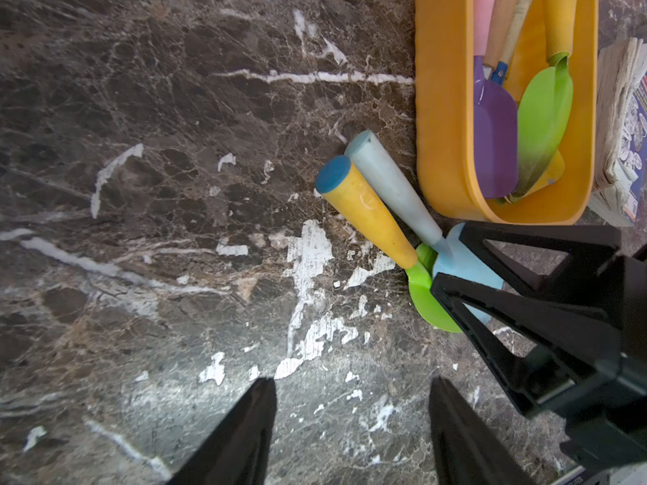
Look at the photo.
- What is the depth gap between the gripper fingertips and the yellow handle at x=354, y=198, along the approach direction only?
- 8.8 centimetres
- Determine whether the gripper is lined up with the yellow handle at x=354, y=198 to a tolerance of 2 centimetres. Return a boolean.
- false
